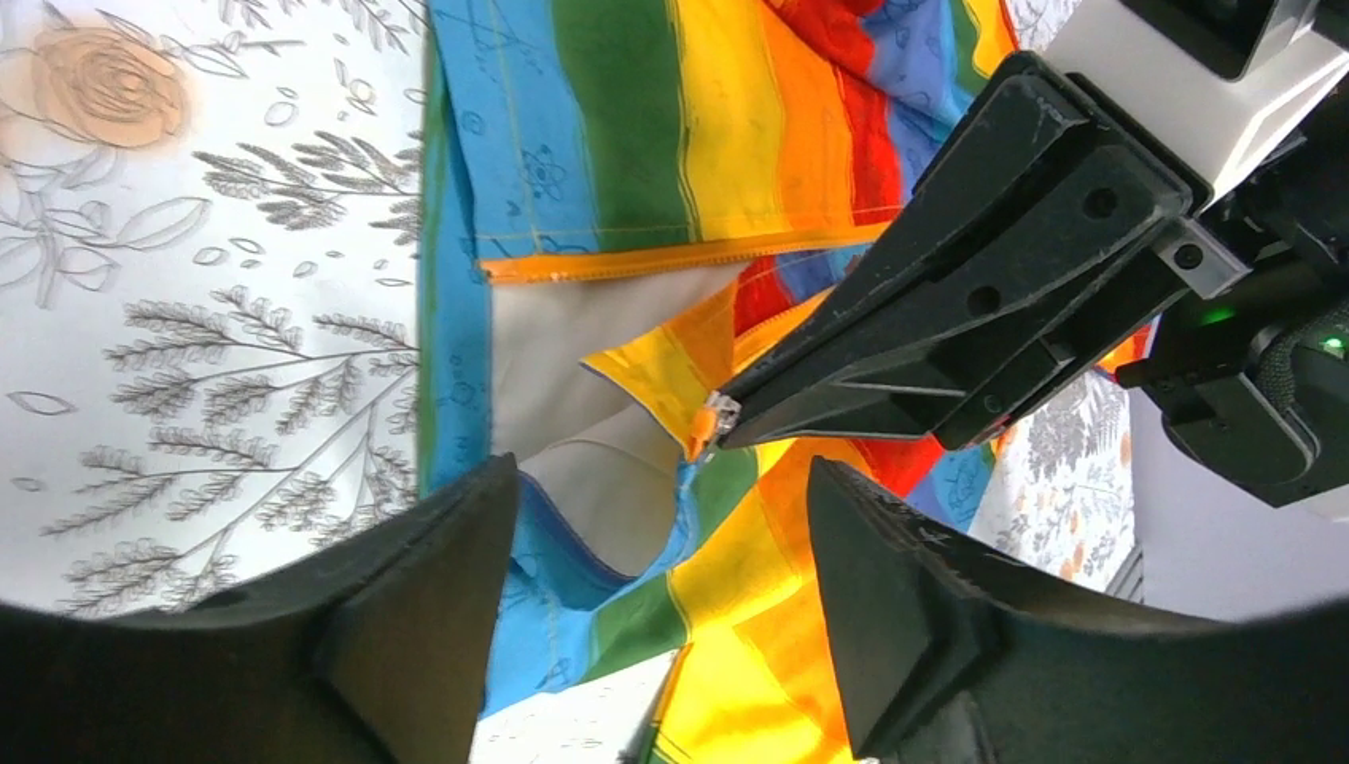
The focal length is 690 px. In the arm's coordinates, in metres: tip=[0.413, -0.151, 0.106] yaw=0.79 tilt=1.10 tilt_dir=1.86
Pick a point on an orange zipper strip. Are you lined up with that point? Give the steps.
Orange zipper strip: pixel (536, 269)
Going straight down, the gripper lands at: (471, 453)
Error right in the picture ≈ 0.019 m
Error up in the picture ≈ 0.059 m
Picture right, in the arm's axes = (cos(yaw), sin(yaw)) = (cos(0.79), sin(0.79)) = (0.704, 0.710)
Picture up, in the arm's axes = (-sin(yaw), cos(yaw)) = (-0.710, 0.704)
Move = error right × picture right + error up × picture up = 0.019 × (0.704, 0.710) + 0.059 × (-0.710, 0.704) = (-0.029, 0.055) m
New position = tip + move = (0.413, -0.151) + (-0.029, 0.055) = (0.384, -0.096) m
Distance to move = √((-0.029)² + 0.055²) = 0.062 m
Lined up (within 0.02 m)? 0.062 ≥ 0.02, so no
